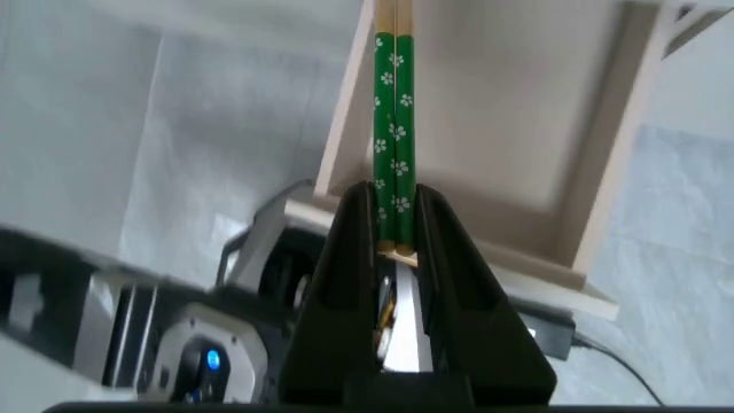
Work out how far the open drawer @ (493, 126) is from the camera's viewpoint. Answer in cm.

That's 58.1 centimeters.

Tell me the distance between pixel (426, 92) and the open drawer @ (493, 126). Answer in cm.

About 12.0 centimeters.

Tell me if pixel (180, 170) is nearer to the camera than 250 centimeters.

Yes.

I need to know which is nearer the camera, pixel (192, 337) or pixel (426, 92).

The closer one is pixel (192, 337).

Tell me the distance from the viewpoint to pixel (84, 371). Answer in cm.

The depth is 41.7 centimeters.

